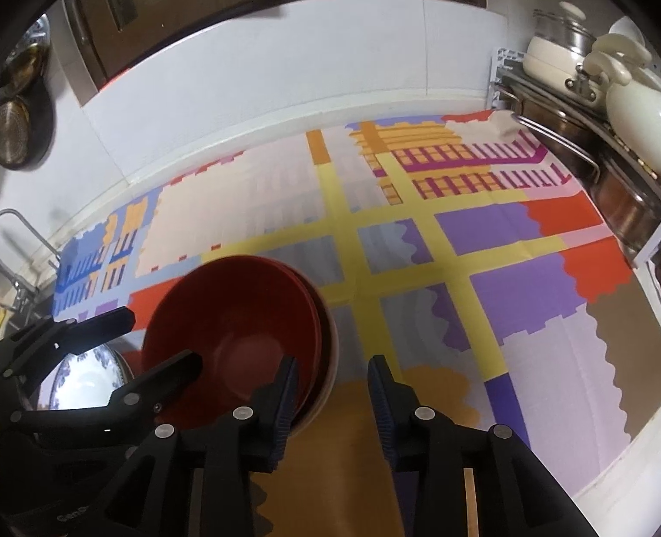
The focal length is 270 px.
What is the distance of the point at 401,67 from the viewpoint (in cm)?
34.8

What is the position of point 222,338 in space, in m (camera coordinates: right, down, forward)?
(-0.080, 0.050, 0.182)

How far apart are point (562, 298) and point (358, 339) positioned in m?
0.213

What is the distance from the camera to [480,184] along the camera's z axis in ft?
0.977

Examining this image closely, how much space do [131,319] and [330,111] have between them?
0.408m

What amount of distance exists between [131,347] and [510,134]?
2.124ft

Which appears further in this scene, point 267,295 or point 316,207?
point 316,207

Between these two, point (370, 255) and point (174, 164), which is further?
point (174, 164)

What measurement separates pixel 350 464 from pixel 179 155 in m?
0.510

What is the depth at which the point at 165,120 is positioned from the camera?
337mm

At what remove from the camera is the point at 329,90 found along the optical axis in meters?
0.373

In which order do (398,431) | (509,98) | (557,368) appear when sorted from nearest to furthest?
(398,431), (557,368), (509,98)

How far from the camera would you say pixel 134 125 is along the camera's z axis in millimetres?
320

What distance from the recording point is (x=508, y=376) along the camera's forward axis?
0.167 metres

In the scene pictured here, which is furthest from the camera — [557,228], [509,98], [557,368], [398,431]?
[509,98]

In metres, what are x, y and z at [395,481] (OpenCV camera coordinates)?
(0.045, 0.147, 0.139)

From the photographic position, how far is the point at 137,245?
1.120ft

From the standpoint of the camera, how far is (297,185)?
1.117ft

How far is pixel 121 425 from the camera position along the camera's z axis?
62mm

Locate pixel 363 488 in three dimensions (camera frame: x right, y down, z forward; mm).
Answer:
(23, 153, 139)

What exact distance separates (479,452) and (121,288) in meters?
0.422

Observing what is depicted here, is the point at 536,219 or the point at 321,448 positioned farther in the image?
the point at 536,219

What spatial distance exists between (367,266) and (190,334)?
16.4cm
